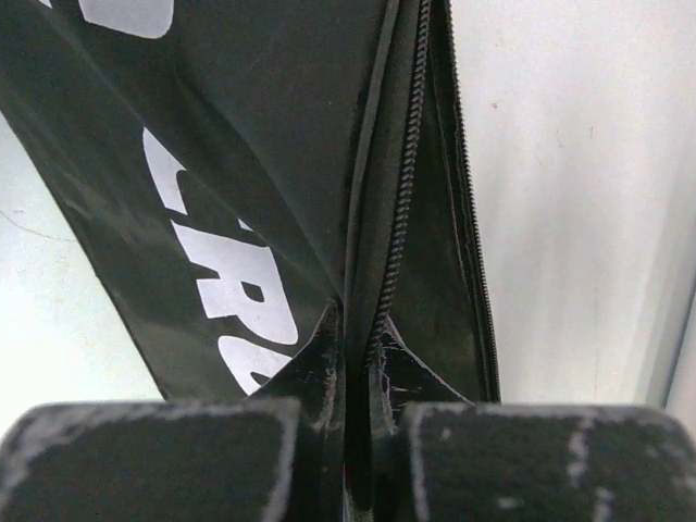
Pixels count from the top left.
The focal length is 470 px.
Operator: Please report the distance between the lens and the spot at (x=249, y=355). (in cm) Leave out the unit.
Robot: 24.4
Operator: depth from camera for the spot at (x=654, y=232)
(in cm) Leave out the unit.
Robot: 41.6
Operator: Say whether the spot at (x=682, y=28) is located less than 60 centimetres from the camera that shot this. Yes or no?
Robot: yes
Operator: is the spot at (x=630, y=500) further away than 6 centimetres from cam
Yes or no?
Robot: no
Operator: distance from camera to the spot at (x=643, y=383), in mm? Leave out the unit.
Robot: 407
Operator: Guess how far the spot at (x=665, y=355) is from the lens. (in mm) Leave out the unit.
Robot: 420
